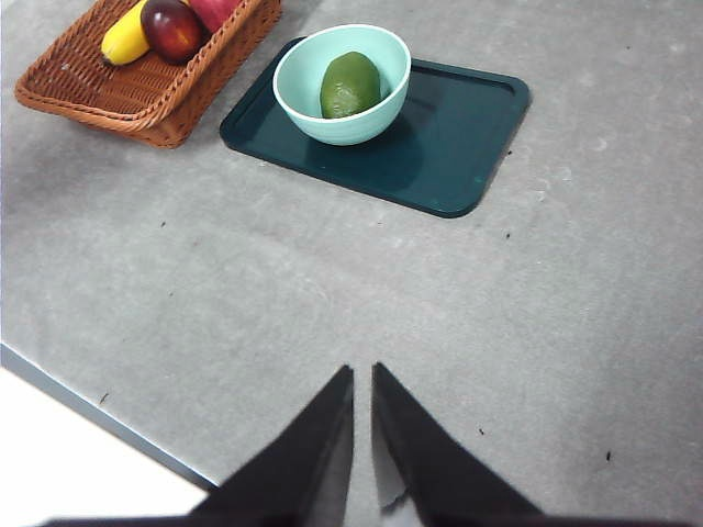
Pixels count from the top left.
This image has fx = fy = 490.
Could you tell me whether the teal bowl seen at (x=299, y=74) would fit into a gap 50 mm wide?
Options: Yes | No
No
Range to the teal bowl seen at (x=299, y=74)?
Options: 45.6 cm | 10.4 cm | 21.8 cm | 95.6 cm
45.6 cm
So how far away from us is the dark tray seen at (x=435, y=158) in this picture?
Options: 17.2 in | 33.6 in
17.2 in
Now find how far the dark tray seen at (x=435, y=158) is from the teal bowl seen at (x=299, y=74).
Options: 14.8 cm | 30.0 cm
14.8 cm
